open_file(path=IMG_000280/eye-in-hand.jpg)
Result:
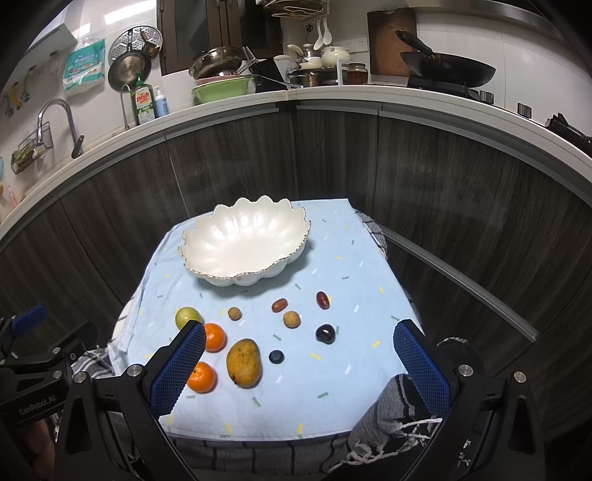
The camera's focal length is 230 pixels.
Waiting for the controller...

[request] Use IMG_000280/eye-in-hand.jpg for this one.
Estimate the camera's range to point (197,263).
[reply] 44.8 cm.
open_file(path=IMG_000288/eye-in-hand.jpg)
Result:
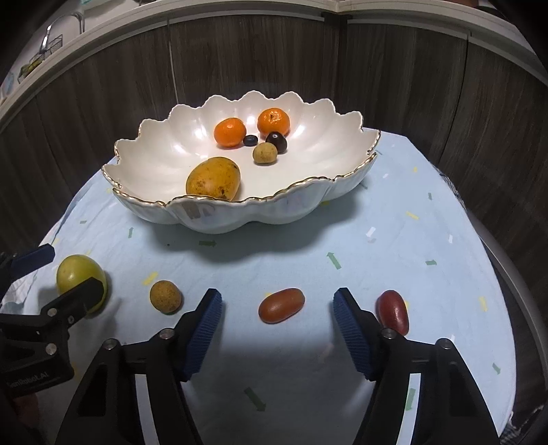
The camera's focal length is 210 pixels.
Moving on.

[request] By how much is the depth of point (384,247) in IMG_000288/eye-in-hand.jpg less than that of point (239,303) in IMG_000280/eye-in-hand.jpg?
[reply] 23.9 cm.
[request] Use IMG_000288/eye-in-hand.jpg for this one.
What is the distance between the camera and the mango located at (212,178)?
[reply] 16.4 cm.
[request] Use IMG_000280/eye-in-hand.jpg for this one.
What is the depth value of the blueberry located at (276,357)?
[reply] 30.4 cm.
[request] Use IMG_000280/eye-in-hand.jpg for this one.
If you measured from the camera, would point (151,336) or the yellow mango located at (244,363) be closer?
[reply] The yellow mango located at (244,363).
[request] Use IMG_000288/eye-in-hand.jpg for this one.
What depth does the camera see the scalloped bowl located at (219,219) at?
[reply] 12.0 cm.
